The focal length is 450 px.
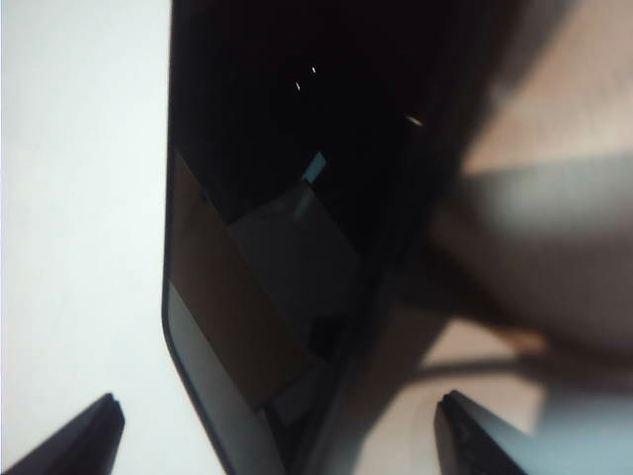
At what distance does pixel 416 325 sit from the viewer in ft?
0.384

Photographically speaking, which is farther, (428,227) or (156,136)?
(156,136)

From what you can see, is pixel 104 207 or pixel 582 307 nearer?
pixel 582 307

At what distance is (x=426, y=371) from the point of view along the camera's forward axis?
4.46 inches

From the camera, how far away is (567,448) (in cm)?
9.3

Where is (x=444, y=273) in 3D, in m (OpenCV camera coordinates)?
(0.031, 0.010, 0.115)

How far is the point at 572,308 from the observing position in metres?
0.096

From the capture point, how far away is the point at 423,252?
11.9 cm

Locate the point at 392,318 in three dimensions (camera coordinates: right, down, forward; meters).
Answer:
(0.019, 0.022, 0.122)

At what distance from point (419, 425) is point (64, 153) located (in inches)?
9.97

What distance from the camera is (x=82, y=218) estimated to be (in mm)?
239

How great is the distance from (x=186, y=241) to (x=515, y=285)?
0.126 meters

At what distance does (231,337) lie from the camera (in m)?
0.157

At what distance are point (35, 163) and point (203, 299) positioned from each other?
19.9cm

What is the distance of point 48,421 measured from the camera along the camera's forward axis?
220 mm

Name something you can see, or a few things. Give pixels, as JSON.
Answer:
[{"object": "phone", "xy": [288, 198]}]

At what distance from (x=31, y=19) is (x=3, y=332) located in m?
0.246

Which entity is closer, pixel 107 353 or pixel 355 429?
pixel 355 429
